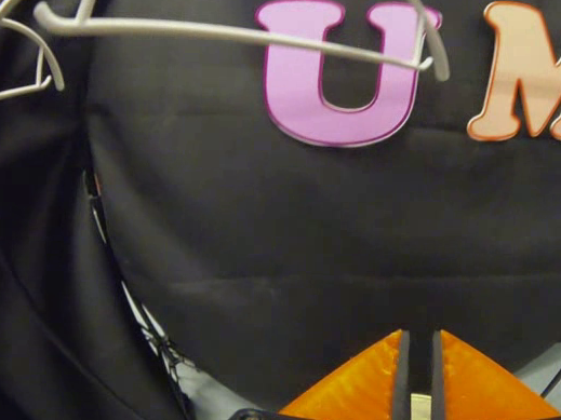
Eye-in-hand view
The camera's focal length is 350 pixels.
Query: Which one's nearer, the point at (x=342, y=387) or the point at (x=186, y=18)? Reply in plain English.
Result: Of the point at (x=342, y=387) and the point at (x=186, y=18), the camera is closer to the point at (x=342, y=387).
Query: Work out how far the black cloth wall at pixel (x=384, y=241) is from the camera's viewpoint. Reply in plain English.
Result: The distance between the lens and the black cloth wall at pixel (x=384, y=241) is 62.7 cm.
Query: Camera-to-point at (x=311, y=298) range? Reply in plain English.
Result: Looking through the camera, the point at (x=311, y=298) is about 65.5 cm away.
Query: Work out how far the point at (x=245, y=144) is from the camera's viewpoint. Reply in plain English.
Result: The depth of the point at (x=245, y=144) is 60.0 cm.
Query: please estimate depth for the point at (x=196, y=214)
Reply in plain English.
Result: In this image, the depth of the point at (x=196, y=214) is roughly 63.5 cm.
